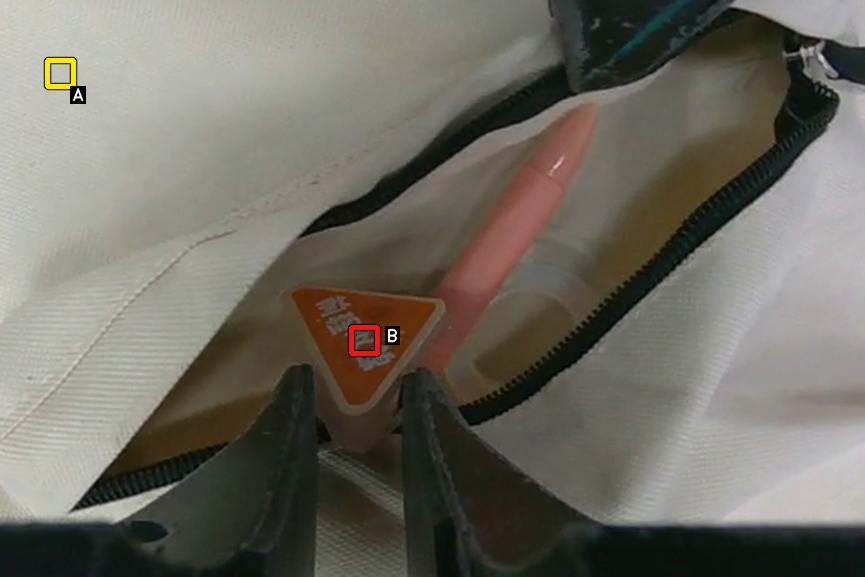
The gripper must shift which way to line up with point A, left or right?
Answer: left
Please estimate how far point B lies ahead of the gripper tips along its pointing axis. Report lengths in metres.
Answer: 0.009
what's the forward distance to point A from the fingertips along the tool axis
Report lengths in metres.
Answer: 0.054
